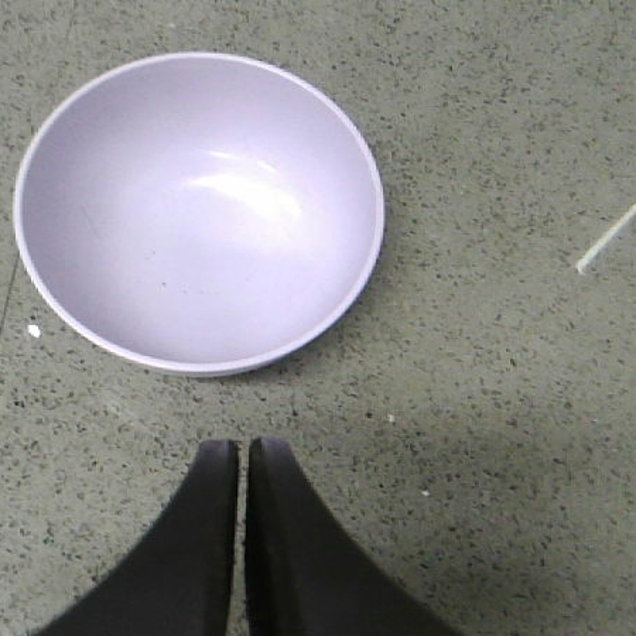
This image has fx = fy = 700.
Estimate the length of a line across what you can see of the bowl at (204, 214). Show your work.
Real size ~ 13.2 cm
Endpoints: (38, 131), (359, 292)
Size in pixels = sqrt((359 - 38)**2 + (292 - 131)**2) = 359 px
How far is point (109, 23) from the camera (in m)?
0.357
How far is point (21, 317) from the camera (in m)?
0.293
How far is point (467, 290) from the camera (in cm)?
31.0
